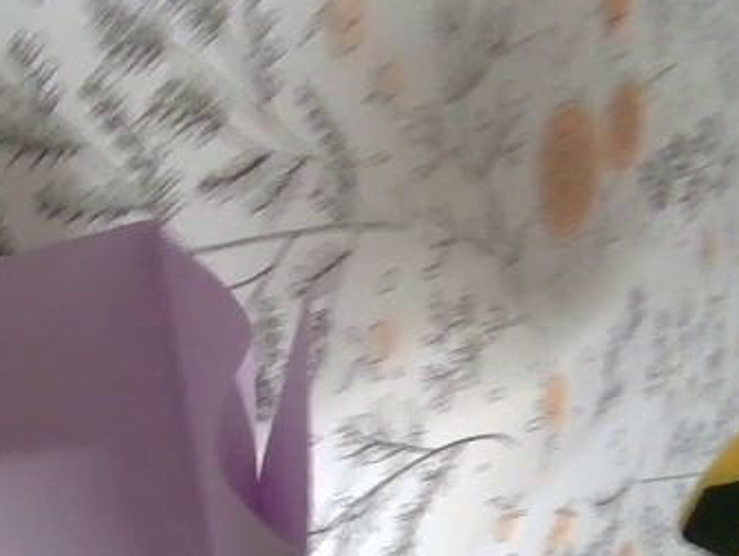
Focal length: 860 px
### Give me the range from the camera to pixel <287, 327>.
approx. 0.165 m

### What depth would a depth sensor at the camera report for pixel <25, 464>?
approx. 0.118 m

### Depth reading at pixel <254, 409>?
approx. 0.158 m

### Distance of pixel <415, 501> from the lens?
approx. 0.208 m

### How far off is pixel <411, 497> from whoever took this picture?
approx. 0.207 m

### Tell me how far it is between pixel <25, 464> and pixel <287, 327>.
approx. 0.061 m

